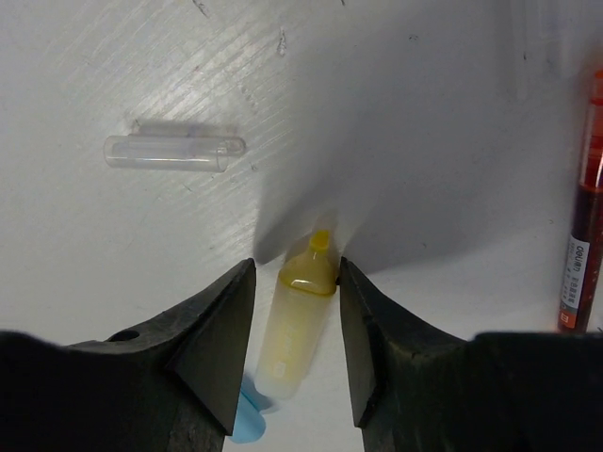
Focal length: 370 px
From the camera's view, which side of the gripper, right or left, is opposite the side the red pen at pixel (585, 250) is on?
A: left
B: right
A
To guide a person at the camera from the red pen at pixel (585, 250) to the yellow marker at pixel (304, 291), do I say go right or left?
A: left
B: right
A
